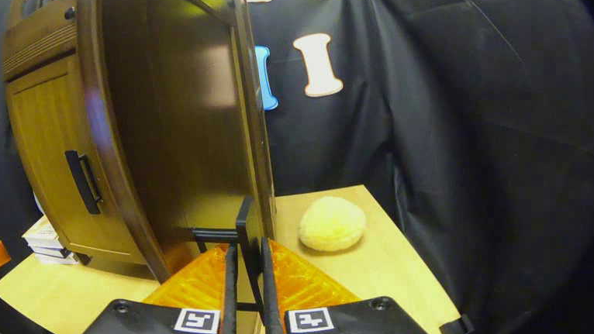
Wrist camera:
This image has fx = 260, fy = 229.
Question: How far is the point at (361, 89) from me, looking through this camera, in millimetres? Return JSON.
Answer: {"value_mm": 1060}

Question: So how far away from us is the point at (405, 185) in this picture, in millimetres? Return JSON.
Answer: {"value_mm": 974}

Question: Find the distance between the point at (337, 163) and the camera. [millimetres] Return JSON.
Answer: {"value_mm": 1172}

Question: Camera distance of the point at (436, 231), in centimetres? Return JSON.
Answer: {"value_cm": 84.8}

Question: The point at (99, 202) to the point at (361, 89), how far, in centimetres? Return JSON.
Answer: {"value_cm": 108.3}

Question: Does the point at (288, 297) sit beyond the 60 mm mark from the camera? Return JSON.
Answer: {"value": true}

